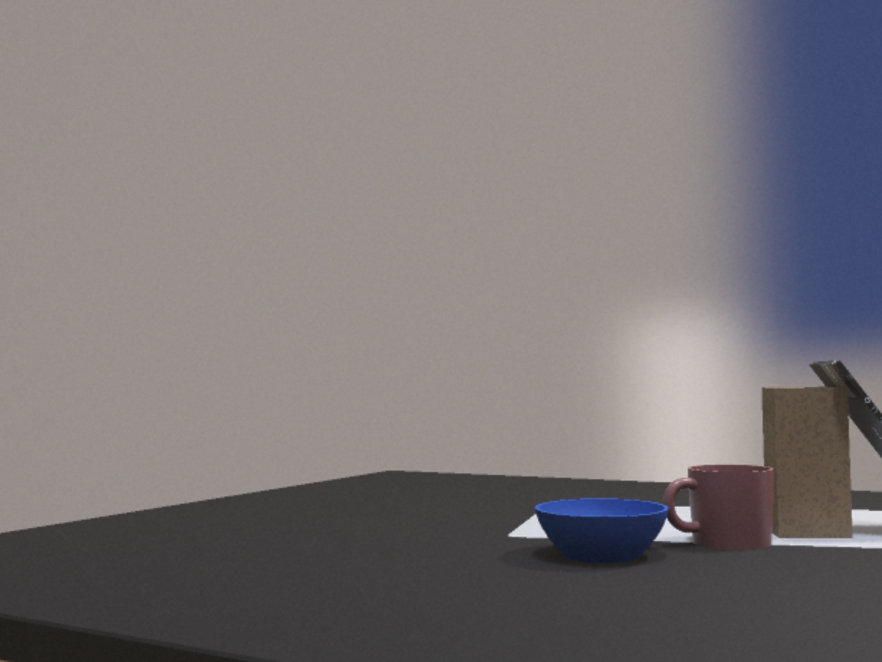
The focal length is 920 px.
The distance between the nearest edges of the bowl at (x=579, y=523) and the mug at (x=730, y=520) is 0.011 meters.
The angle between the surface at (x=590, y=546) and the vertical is 37°.
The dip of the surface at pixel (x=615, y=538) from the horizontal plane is 59°.
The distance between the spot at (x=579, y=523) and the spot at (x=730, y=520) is 0.153 meters.
